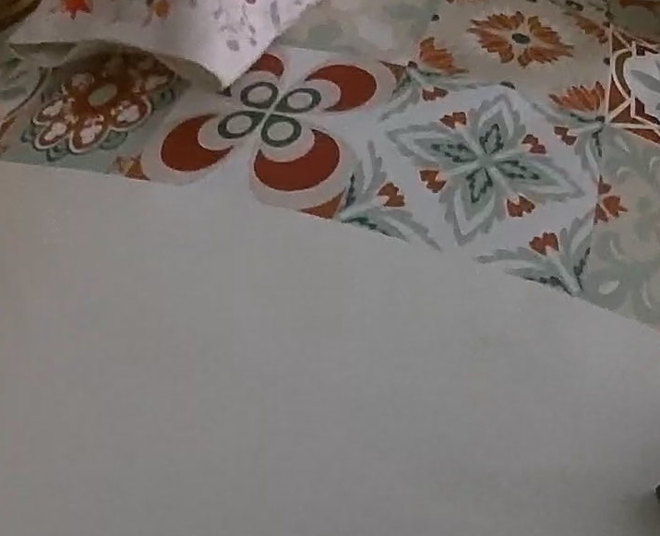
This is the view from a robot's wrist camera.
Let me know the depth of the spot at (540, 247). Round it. The camera is 20cm from the spot at (540, 247).
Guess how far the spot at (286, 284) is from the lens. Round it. Approximately 20cm.
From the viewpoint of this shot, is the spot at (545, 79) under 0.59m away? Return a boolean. true
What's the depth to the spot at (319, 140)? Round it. The camera is 23cm from the spot at (319, 140).
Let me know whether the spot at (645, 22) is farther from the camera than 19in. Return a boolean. false
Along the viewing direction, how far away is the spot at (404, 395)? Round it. 17cm or so.
